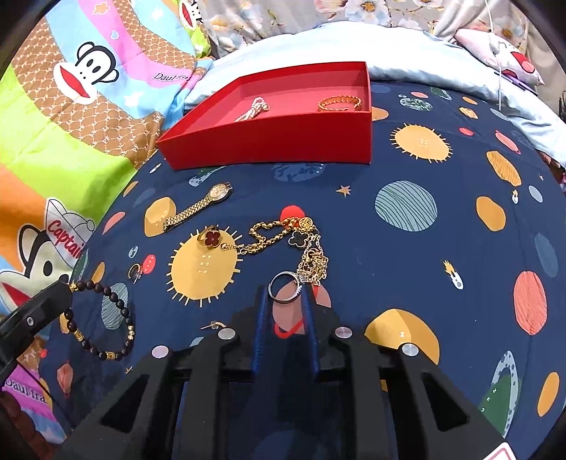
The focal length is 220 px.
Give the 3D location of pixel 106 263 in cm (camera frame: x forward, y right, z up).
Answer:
(19.2, -20.7, -2.9)

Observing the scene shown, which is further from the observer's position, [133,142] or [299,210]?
[133,142]

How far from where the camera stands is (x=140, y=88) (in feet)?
1.230

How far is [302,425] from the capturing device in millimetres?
84

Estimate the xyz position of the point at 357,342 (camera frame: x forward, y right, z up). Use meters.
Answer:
(0.072, 0.027, -0.039)

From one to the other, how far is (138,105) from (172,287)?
0.479m

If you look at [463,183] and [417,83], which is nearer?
[463,183]

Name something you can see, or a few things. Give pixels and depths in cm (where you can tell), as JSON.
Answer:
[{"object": "silver ring", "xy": [285, 288]}, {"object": "tangled gold chain", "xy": [276, 234]}, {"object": "red clover", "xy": [211, 239], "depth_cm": 16.9}, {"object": "gold bangle", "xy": [340, 103]}, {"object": "gold watch", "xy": [198, 207], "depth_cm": 19.6}, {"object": "pearl bracelet", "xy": [255, 108]}]

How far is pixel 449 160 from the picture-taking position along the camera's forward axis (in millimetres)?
157

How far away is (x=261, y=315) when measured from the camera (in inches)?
3.64

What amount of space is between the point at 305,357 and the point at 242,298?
5.5 cm

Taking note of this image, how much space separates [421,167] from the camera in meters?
0.160

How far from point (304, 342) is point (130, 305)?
15.2 cm

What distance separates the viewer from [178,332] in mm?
131

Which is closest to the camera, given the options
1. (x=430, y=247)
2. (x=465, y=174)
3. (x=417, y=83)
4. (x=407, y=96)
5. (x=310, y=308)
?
(x=310, y=308)

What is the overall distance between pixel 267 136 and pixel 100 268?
239mm

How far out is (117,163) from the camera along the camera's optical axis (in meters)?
0.285

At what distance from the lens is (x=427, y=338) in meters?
0.092
